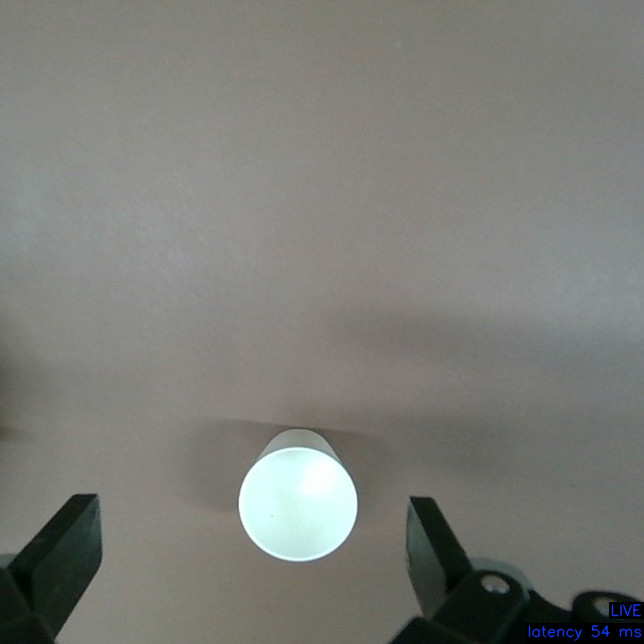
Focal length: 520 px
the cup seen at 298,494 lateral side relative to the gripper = right
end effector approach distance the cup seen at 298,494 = 18 cm
